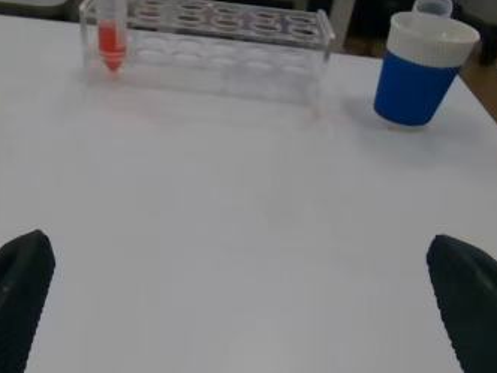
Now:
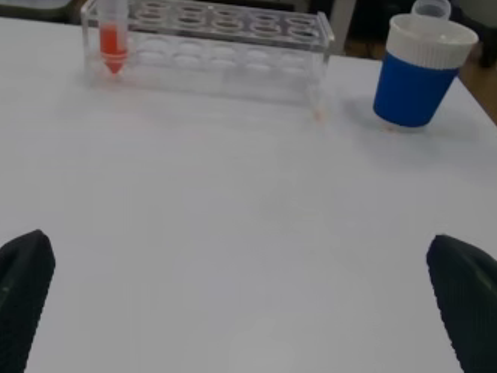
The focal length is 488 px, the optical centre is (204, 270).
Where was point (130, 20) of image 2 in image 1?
[129, 18]
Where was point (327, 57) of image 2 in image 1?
[327, 55]
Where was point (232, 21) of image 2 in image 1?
[232, 19]
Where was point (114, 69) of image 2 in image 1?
[113, 67]
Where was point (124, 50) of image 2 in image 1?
[123, 48]
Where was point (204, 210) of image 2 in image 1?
[203, 210]
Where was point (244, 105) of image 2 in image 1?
[244, 104]
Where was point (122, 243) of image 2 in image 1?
[120, 243]
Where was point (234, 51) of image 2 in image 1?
[233, 49]
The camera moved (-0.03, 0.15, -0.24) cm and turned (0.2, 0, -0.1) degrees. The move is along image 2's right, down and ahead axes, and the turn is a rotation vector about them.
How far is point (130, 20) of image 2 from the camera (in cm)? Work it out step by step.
Match in image 1: (129, 18)
Lens distortion: small
With the camera's turn undone = (129, 18) rotated by (-0.2, 0, 0.1) degrees = (130, 20)
Parallax in x = 130 - 130 = 0 px, too small to triangulate
Depth ~ 49.1 cm
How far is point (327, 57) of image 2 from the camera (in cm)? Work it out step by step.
Match in image 1: (327, 55)
Lens distortion: small
With the camera's turn undone = (327, 55) rotated by (-0.2, 0, 0.1) degrees = (327, 57)
Parallax in x = 327 - 327 = 0 px, too small to triangulate
Depth ~ 47.1 cm
